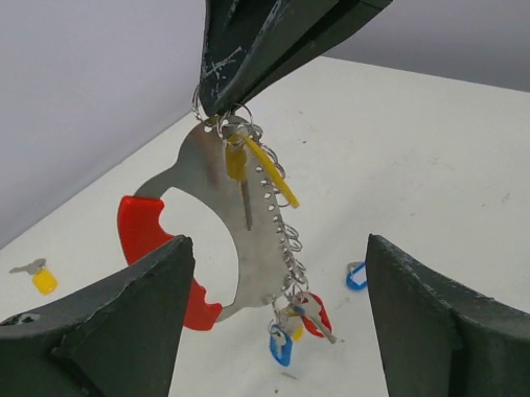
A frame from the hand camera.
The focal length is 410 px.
Is the key at [234, 152] less than 0.03 m from the gripper's fingertips? Reply YES or NO.

NO

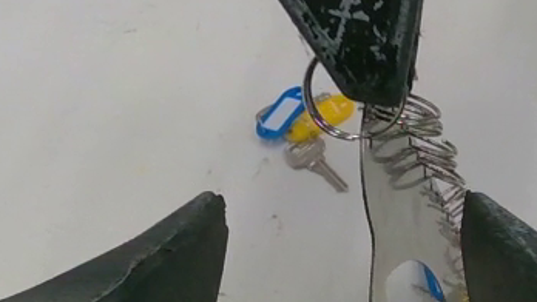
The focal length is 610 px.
Is the yellow-tagged key less than 0.11 m from the gripper's fingertips? Reply YES or NO.

NO

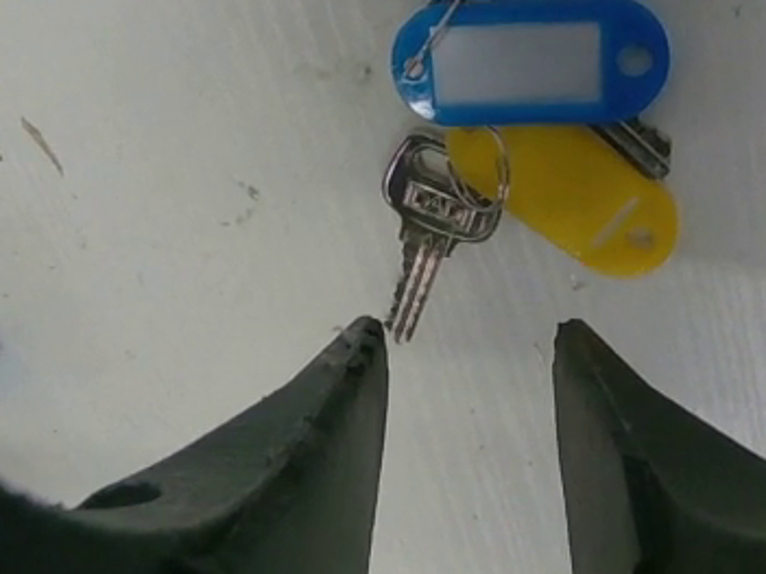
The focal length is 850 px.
Is the blue tag at [546, 57] less than 0.08 m from the gripper's fingertips? Reply YES or NO.

YES

